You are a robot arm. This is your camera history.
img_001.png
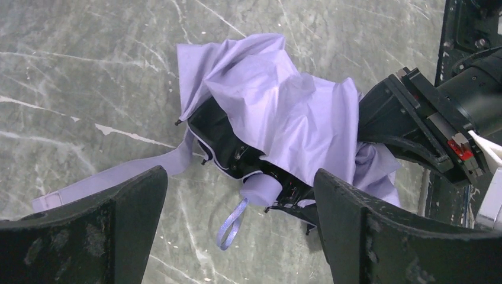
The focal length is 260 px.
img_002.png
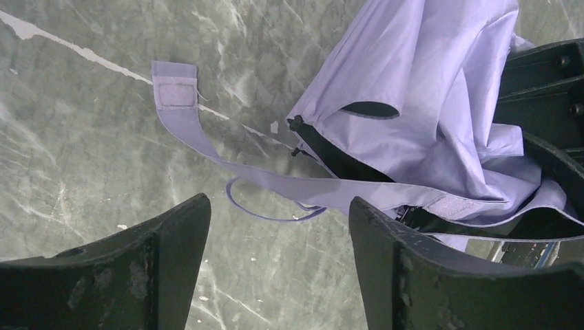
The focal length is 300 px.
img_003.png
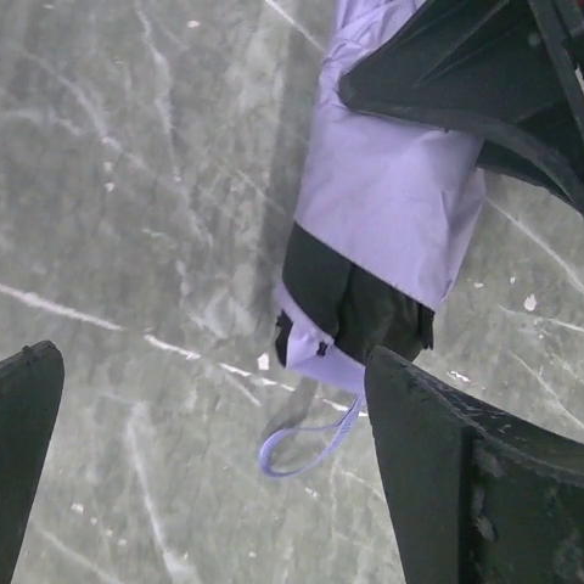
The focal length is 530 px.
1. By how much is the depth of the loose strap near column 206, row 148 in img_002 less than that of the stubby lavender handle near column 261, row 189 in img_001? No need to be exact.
4 cm
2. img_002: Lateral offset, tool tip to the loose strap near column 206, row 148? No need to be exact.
left 5 cm
